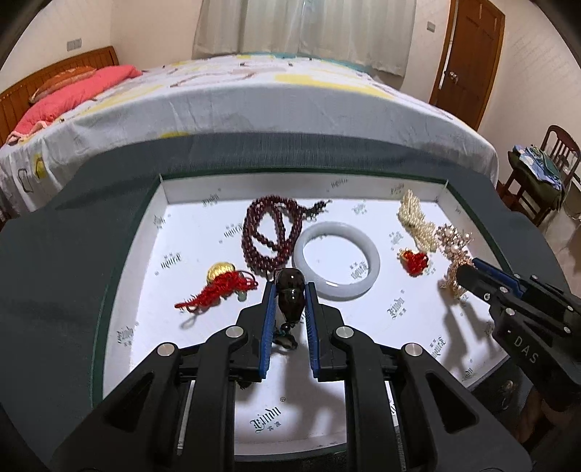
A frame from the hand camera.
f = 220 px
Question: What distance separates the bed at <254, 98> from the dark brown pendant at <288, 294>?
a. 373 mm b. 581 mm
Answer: a.

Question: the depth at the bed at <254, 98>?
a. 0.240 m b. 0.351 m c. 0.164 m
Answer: b.

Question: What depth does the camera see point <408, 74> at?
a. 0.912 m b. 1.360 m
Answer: b.

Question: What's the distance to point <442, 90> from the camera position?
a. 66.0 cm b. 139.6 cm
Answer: b.

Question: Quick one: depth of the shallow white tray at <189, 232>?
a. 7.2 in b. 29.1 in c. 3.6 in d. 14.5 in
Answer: a.

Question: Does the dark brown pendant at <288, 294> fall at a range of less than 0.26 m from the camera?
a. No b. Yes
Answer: b.

